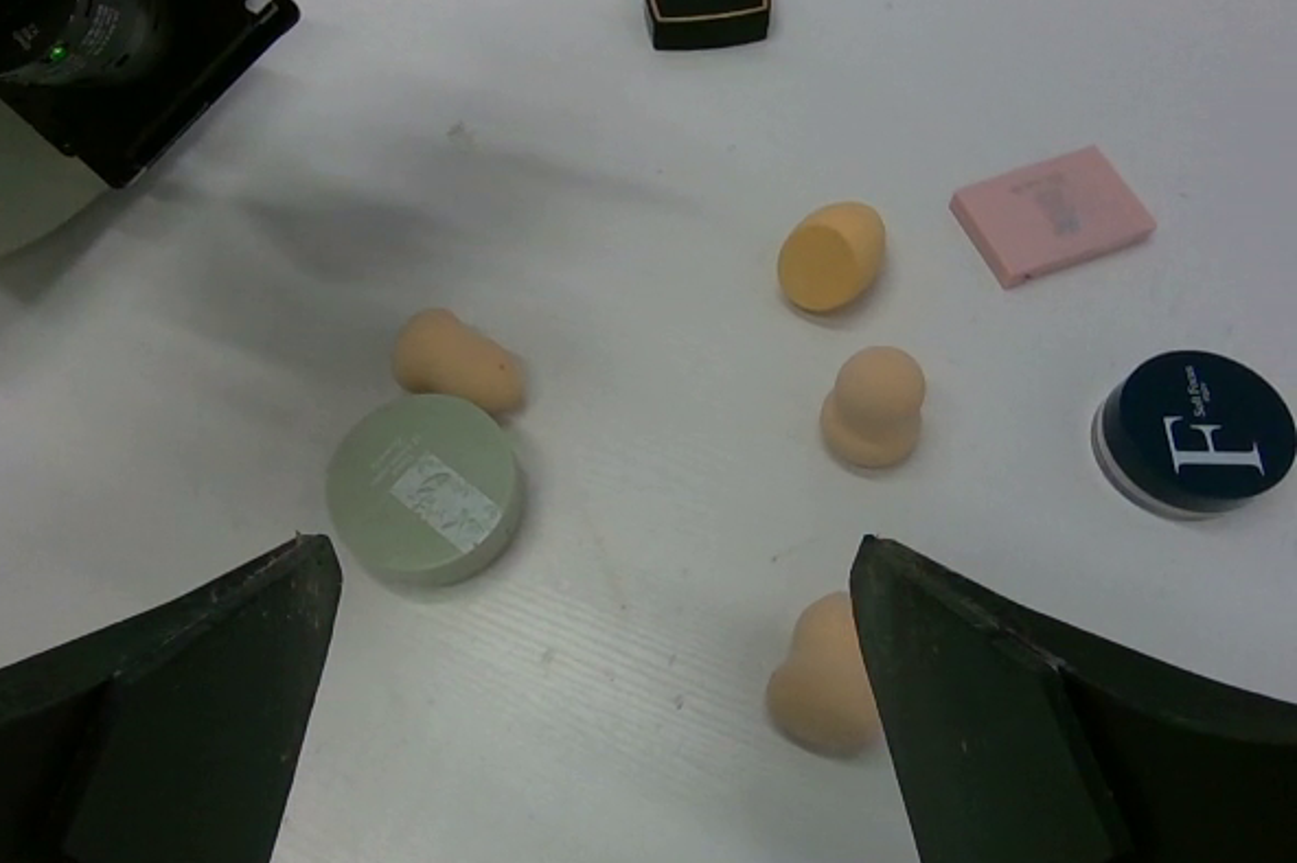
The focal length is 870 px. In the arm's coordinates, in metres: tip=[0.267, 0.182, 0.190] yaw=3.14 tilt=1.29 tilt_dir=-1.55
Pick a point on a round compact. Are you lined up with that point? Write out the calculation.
Round compact: at (1192, 436)
Spot straight below the gripper: (635, 707)
Error right in the picture ≈ 0.214 m
Error up in the picture ≈ 0.091 m
Picture right, in the arm's axes = (cos(yaw), sin(yaw)) = (cos(3.14), sin(3.14)) = (-1.000, 0.002)
Picture up, in the arm's axes = (-sin(yaw), cos(yaw)) = (-0.002, -1.000)
Move = error right · picture right + error up · picture up = 0.214 · (-1.000, 0.002) + 0.091 · (-0.002, -1.000) = (-0.214, -0.091) m
Goal = tip + move = (0.267, 0.182) + (-0.214, -0.091) = (0.053, 0.091) m
Length of the move = √((-0.214)² + (-0.091)²) = 0.233 m
Lined up (within 0.02 m)? 0.233 ≥ 0.02, so no
